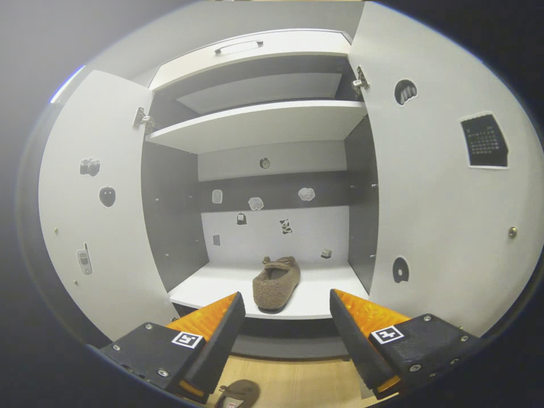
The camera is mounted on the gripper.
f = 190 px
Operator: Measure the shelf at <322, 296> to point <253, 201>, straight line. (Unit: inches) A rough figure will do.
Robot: 15
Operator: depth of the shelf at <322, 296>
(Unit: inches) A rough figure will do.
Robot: 14
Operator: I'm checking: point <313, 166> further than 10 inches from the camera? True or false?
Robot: True
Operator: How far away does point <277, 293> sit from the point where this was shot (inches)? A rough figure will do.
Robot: 13
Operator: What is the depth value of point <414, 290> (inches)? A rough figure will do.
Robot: 6
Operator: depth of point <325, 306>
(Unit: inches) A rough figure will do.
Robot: 13
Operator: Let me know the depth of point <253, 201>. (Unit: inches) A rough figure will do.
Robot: 23
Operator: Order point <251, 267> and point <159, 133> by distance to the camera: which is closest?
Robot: point <159, 133>
